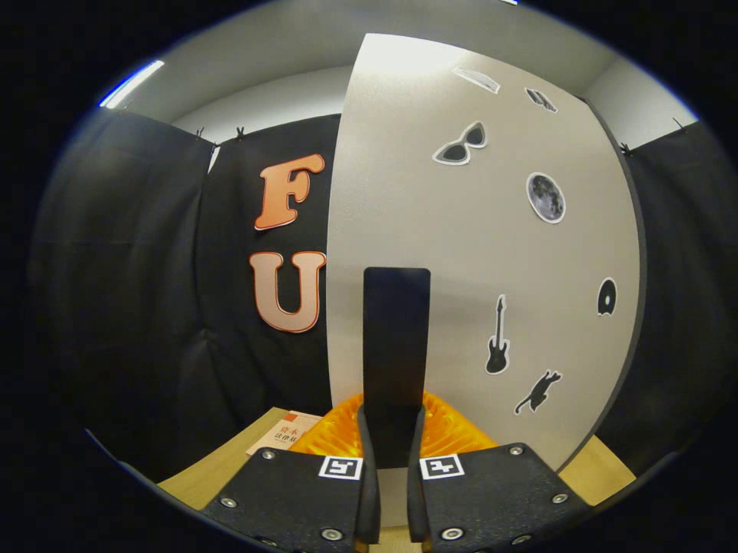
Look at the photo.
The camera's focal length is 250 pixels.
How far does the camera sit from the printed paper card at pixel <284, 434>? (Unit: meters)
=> 0.459 meters
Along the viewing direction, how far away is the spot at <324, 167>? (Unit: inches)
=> 30.5 inches
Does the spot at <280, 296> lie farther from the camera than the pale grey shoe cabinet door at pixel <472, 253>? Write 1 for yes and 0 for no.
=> 1
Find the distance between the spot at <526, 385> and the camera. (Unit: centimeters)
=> 16.7 centimeters
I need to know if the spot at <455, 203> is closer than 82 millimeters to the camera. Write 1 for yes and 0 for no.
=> 0
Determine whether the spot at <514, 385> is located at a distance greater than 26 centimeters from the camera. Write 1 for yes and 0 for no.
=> 0
